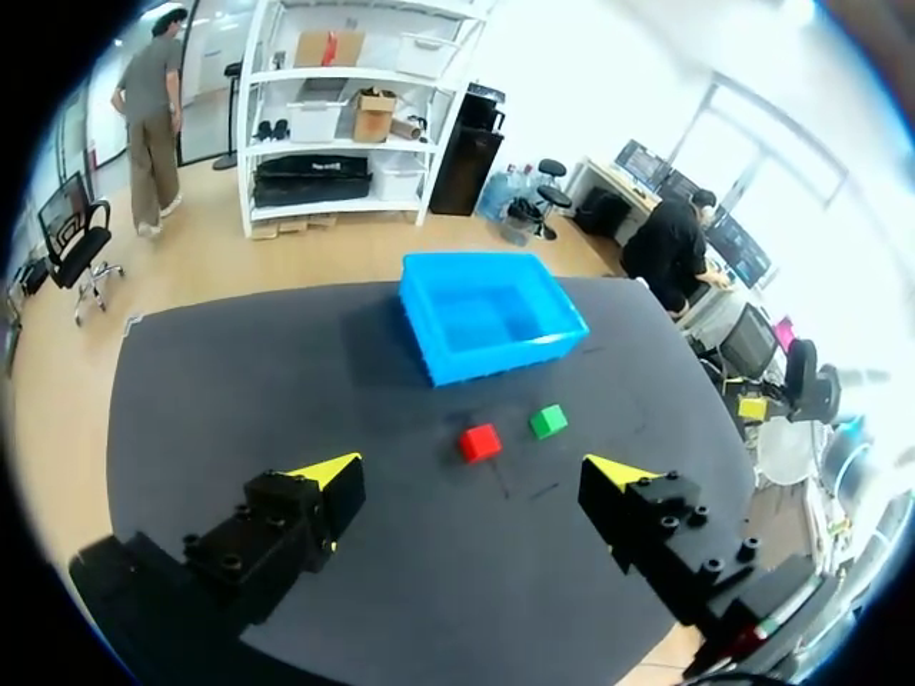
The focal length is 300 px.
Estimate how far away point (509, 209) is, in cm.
193.0
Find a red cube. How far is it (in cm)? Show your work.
Location: (479, 442)
Edge pixels: (461, 449), (498, 437)
Size in pixels = sqrt((498 - 461)^2 + (449 - 437)^2) = 39 px
Real size ≈ 4.1 cm
Distance = focal length * real size / size in pixels = 300 * 4.1 / 39 = 31.5 cm
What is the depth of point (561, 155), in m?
2.07
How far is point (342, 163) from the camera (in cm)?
144.3
